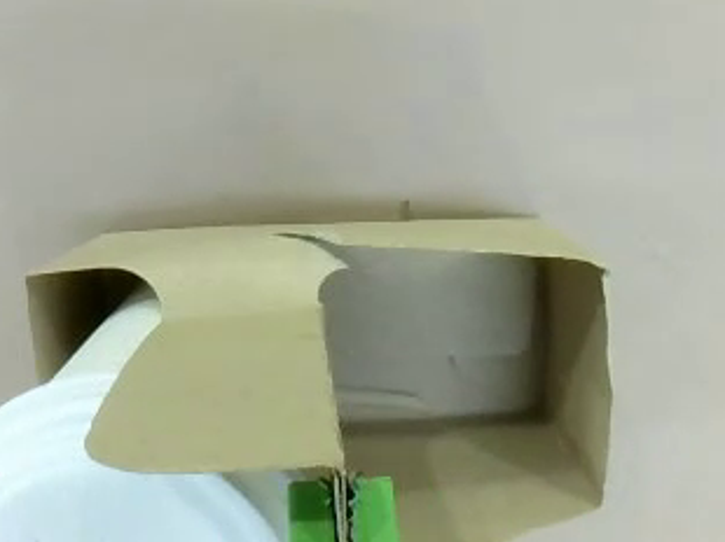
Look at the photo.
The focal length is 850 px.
Prompt: I'm checking: pixel [656, 24] further than 20 centimeters from the camera? Write 1 for yes and 0 for no.
Response: 1

Prompt: Could you estimate how far pixel [550, 475] is from the camera?
Response: 30.4 centimeters.

Prompt: So is pixel [452, 388] further from the camera than 70 centimeters, would you say? Write 1 for yes and 0 for no.
Response: 0

Prompt: Between pixel [452, 388] and pixel [660, 26], how far is it?
Response: 17.7 centimeters.

Prompt: Where along the depth axis is pixel [702, 337], counting from the camera?
Response: 35.5 centimeters.

Prompt: How far back from the lens is pixel [660, 26]?
Response: 33.4 centimeters.

Prompt: Estimate the distance between the camera and pixel [122, 33].
Response: 32.6 centimeters.

Prompt: Pixel [702, 337] is how far from pixel [59, 122]?
Response: 29.0 centimeters.

